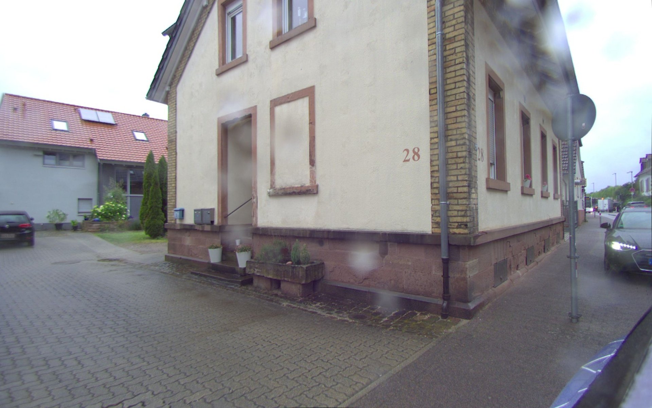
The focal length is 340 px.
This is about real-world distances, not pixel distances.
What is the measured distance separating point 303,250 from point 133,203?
964 inches

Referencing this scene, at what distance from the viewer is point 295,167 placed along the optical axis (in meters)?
6.99

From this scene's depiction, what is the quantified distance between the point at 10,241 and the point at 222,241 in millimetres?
11343

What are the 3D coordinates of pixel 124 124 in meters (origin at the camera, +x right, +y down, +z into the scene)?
(-17.32, -6.38, 29.59)

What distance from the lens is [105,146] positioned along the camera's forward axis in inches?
1004

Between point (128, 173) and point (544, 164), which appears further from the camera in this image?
point (128, 173)

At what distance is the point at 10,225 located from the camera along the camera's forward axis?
1379cm

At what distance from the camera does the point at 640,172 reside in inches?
2344

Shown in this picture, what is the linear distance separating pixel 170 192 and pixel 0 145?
65.4 feet

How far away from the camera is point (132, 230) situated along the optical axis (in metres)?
21.7

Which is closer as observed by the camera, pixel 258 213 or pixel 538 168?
pixel 258 213

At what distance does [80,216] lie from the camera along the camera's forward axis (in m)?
24.7

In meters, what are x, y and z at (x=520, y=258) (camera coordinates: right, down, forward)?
(4.14, 1.18, 7.02)

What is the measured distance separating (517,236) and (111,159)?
86.3ft

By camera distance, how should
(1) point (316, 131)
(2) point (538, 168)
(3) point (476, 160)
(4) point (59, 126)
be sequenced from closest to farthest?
(3) point (476, 160) → (1) point (316, 131) → (2) point (538, 168) → (4) point (59, 126)

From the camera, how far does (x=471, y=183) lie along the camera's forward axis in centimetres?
477

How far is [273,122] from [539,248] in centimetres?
734

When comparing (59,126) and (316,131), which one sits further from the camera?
(59,126)

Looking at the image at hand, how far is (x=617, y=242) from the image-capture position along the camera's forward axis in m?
6.87

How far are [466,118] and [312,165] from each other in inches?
116

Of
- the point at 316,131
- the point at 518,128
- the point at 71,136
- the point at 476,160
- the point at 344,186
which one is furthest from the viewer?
the point at 71,136

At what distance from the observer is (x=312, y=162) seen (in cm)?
659

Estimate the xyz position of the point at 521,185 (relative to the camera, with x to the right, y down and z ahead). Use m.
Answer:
(4.38, -0.32, 7.40)
